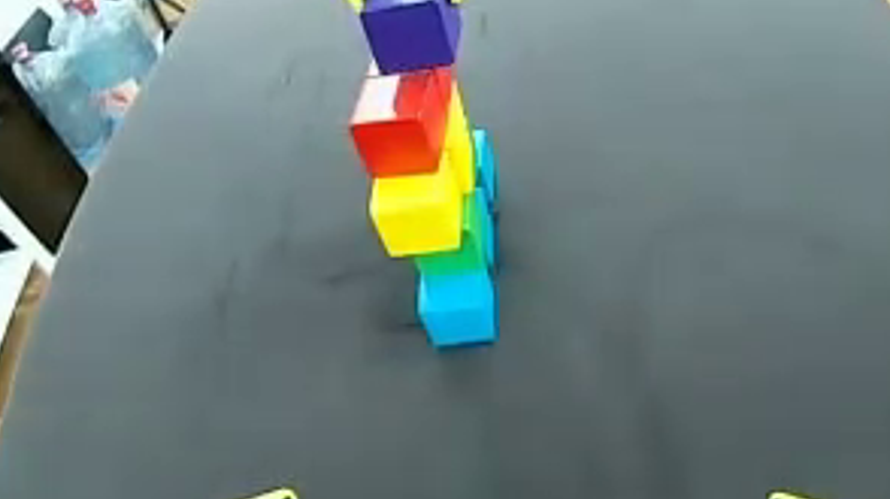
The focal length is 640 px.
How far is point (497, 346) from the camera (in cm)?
30.9
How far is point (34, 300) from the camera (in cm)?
141.8
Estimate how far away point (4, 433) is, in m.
0.311
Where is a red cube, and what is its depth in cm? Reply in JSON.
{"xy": [401, 107], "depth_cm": 23.8}
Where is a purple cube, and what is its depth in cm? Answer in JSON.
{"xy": [410, 16], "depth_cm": 21.9}
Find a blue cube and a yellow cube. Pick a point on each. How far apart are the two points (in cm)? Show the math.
Blue cube: pixel (455, 300), depth ≈ 28.8 cm
Yellow cube: pixel (416, 210), depth ≈ 25.0 cm
Gap across the image ≈ 3.9 cm
Depth gap = 28.8 - 25.0 = 3.8 cm
Total distance = √(gap across the image² + depth gap²) = √(3.9² + 3.8²) = 5.4 cm
